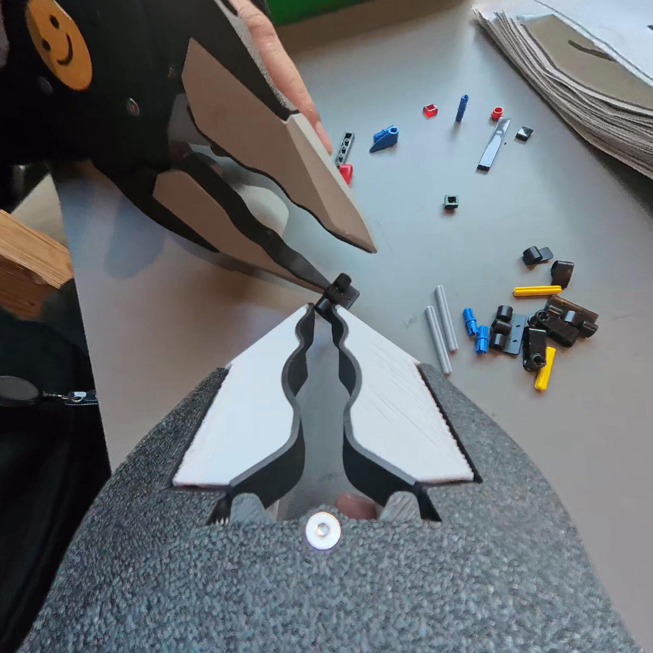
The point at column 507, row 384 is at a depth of 15 centimetres.
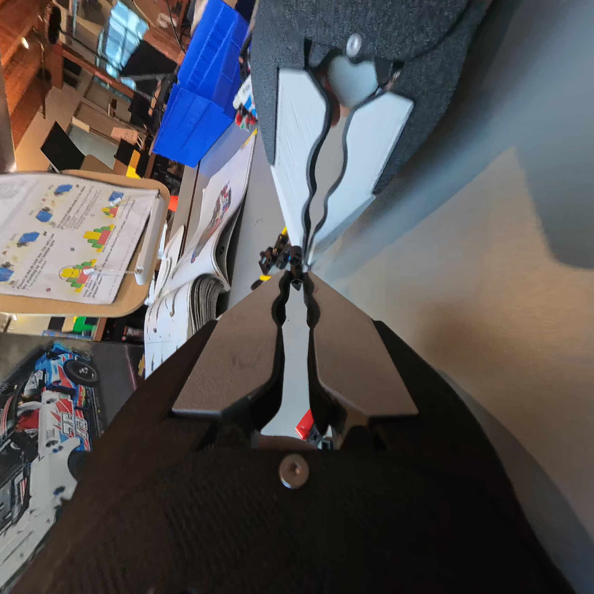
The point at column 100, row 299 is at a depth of 43 centimetres.
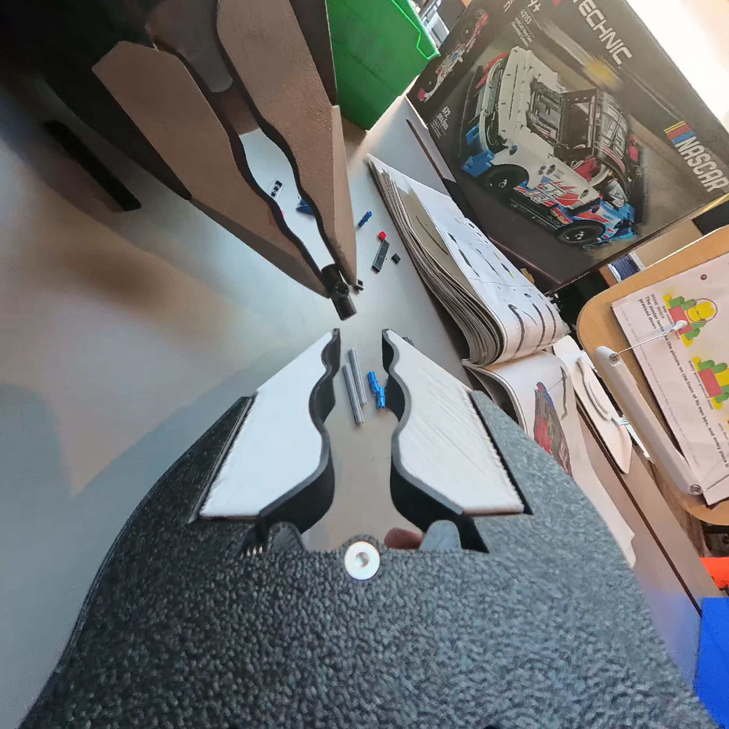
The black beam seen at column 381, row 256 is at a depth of 28 centimetres.
